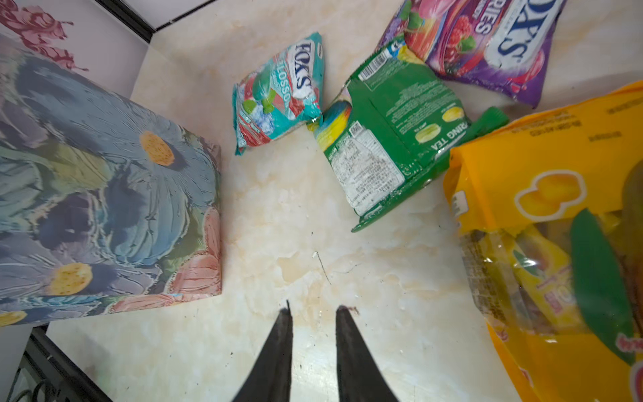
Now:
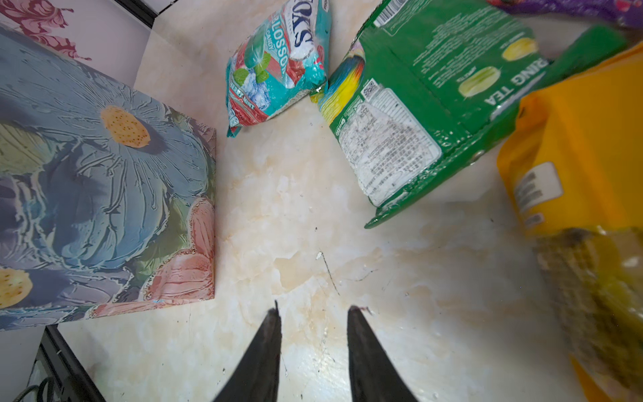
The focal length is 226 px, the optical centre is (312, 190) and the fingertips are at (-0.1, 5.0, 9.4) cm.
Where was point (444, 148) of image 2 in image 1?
[406, 176]
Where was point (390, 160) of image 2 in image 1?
[370, 182]
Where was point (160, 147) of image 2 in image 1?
[182, 164]
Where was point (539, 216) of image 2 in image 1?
[459, 223]
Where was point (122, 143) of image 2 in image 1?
[156, 162]
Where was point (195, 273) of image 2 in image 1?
[207, 272]
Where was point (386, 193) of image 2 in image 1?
[367, 206]
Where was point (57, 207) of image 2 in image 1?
[114, 215]
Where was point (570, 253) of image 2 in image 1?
[472, 245]
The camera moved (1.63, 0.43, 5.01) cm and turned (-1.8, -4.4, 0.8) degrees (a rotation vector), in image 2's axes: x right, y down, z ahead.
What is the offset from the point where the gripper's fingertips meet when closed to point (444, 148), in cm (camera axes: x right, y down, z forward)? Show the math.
In image 1: (406, 176)
Lens distortion: small, but non-square pixels can throw off triangulation
Depth by eye ~ 12.5 cm
Right of the camera ~ 7.4 cm
Down from the camera ~ -2.2 cm
From the fingertips = (right, down, depth) - fingertips = (7.4, -2.2, 12.5) - (-0.1, 5.0, 9.4) = (7.5, -7.2, 3.1) cm
Between the fingers? no
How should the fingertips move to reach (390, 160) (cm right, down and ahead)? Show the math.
In image 1: (370, 182)
Lens distortion: small, but non-square pixels can throw off triangulation
Depth by eye ~ 14.5 cm
Right of the camera ~ 5.1 cm
Down from the camera ~ -1.8 cm
From the fingertips = (right, down, depth) - fingertips = (5.1, -1.8, 14.5) - (-0.1, 5.0, 9.4) = (5.2, -6.8, 5.1) cm
Between the fingers? no
